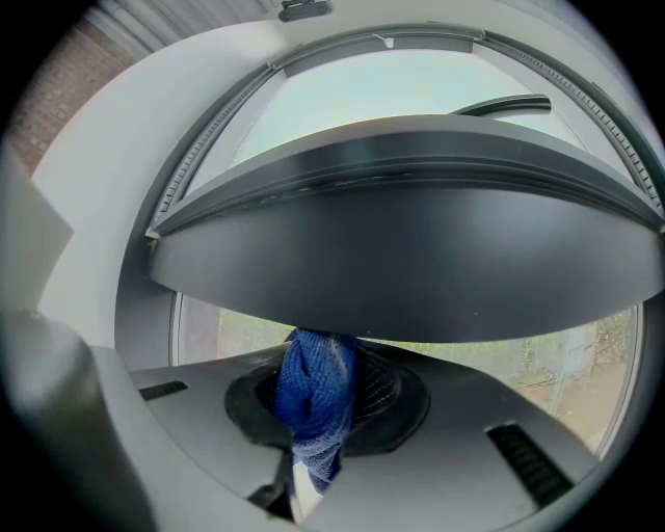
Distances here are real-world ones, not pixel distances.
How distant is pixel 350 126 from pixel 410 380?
126 mm

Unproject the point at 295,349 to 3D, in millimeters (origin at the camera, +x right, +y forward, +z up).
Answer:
(-19, 74, -46)

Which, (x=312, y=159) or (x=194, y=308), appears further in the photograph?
(x=194, y=308)

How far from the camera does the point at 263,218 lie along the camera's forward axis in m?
0.100

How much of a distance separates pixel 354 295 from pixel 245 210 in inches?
3.69

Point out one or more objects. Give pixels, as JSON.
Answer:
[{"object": "blue cloth", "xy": [315, 401]}]

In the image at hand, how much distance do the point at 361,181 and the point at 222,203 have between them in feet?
0.306

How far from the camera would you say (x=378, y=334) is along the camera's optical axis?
7.5 centimetres

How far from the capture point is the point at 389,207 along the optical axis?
0.063 metres

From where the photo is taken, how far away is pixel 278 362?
70mm

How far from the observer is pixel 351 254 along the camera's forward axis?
86mm

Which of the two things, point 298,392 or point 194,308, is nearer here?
point 298,392

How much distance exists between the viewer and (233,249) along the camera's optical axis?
0.094 metres

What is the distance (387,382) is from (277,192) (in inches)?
4.98

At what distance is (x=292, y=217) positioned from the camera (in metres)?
0.095

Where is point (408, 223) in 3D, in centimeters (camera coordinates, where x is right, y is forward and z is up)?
(3.2, 6.1, 1.6)

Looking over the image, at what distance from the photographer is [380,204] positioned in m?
0.064
